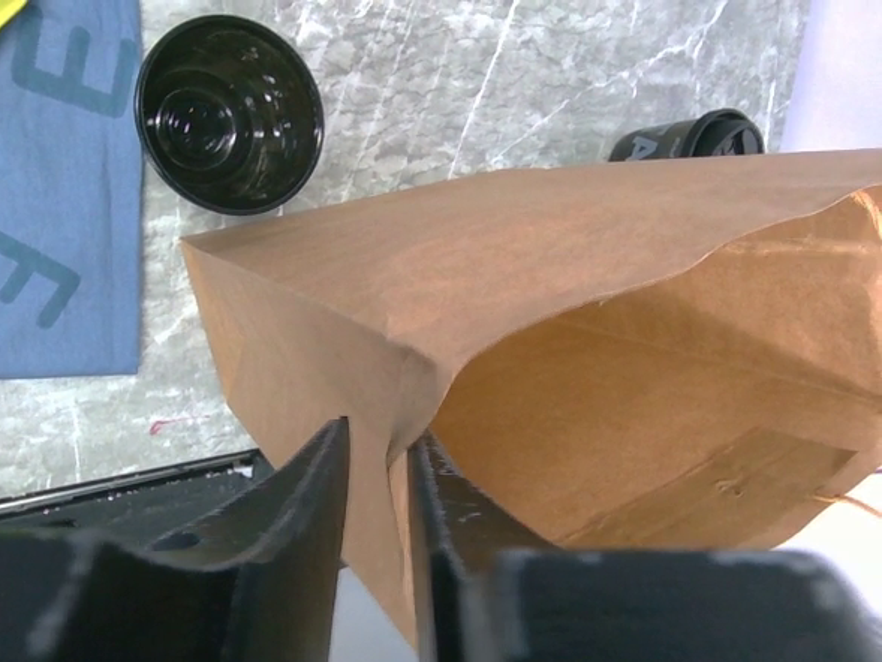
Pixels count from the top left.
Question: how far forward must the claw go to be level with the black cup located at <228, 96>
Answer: The black cup located at <228, 96>: 10.3in.

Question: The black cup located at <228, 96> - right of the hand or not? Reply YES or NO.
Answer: NO.

